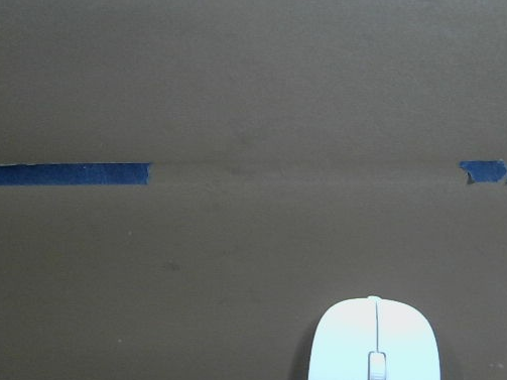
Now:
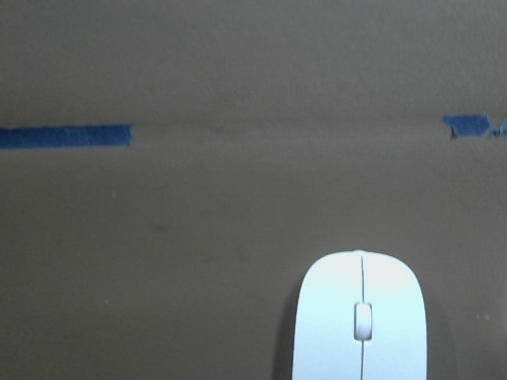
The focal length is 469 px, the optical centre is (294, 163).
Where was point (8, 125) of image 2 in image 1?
[26, 161]
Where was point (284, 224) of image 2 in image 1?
[298, 266]
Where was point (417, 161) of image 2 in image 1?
[433, 206]
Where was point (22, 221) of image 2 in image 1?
[37, 257]
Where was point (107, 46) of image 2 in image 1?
[126, 86]
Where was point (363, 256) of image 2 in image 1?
[378, 303]
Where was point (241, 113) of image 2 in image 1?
[258, 154]
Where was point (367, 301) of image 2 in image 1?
[381, 350]
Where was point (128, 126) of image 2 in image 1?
[146, 165]
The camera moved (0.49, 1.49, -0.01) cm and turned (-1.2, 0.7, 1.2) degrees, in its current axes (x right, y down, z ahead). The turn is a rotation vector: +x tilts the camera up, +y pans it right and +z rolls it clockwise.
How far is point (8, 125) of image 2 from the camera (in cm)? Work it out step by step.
Same point in image 1: (26, 161)
Lens distortion: small
With the camera's turn undone = (26, 161) rotated by (1.2, -0.7, -1.2) degrees = (18, 157)
Shift in y = 157 − 125 = 32 px
Pixels from centre = 157 − 163 = -6 px
Depth = (focal length × move down − pixels from centre × move ahead) / shift = (469 × 1.49 − (-6) × (-0.01)) / 32 = (698.81 − 0.06) / 32 = 698.75 / 32 = 21.8 cm
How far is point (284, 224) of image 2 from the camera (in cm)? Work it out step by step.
Same point in image 1: (298, 266)
Lens distortion: small
With the camera's turn undone = (298, 266) rotated by (1.2, -0.7, -1.2) degrees = (294, 256)
Shift in y = 256 − 224 = 32 px
Pixels from centre = 256 − 163 = 93 px
Depth = (focal length × move down − pixels from centre × move ahead) / shift = (469 × 1.49 − 93 × (-0.01)) / 32 = (698.81 − (-0.93)) / 32 = 699.74 / 32 = 21.9 cm
